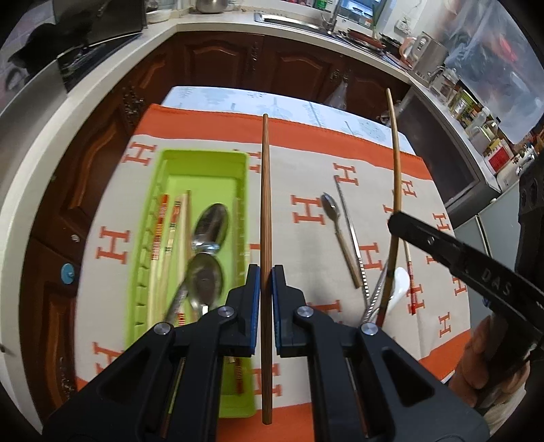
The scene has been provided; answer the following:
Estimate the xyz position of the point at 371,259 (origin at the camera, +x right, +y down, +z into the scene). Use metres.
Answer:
(0.153, 0.067, 0.275)

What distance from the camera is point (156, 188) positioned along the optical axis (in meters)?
0.23

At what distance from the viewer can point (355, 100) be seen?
2.807ft

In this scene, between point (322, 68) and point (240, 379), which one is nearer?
point (240, 379)

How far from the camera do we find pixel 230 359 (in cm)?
17.8

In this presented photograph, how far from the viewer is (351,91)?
0.82 meters

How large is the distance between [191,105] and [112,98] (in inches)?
7.65

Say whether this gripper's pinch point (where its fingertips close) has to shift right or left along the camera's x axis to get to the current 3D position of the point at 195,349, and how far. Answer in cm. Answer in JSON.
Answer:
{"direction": "left", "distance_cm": 2.4}

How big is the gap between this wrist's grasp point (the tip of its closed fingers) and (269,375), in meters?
0.07

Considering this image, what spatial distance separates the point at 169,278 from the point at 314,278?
0.17 metres

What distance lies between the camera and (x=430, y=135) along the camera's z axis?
656 millimetres

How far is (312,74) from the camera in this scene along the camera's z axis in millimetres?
750

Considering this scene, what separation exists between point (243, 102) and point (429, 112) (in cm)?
83.2

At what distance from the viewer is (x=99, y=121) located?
0.951 ft

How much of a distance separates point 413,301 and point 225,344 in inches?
12.71

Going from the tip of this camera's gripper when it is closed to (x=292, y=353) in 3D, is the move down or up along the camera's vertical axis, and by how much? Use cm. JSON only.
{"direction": "down", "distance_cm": 1.8}

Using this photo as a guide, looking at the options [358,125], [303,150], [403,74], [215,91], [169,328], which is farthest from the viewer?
[403,74]

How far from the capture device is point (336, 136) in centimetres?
39.8

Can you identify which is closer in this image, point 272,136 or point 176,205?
point 176,205

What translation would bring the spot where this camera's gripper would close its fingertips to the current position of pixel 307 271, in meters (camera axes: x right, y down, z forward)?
(0.050, 0.036, 0.120)

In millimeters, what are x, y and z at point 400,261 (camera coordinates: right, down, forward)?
(217, 77, 286)

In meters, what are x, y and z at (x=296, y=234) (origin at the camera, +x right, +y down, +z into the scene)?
(0.038, 0.026, 0.272)

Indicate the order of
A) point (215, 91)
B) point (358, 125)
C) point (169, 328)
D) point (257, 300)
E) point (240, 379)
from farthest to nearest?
point (358, 125) → point (215, 91) → point (240, 379) → point (257, 300) → point (169, 328)

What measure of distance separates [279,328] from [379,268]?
0.26 m

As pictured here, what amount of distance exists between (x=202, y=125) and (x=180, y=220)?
0.608 ft

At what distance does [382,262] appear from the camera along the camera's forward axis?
0.28 m

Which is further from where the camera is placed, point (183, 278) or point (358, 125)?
point (358, 125)
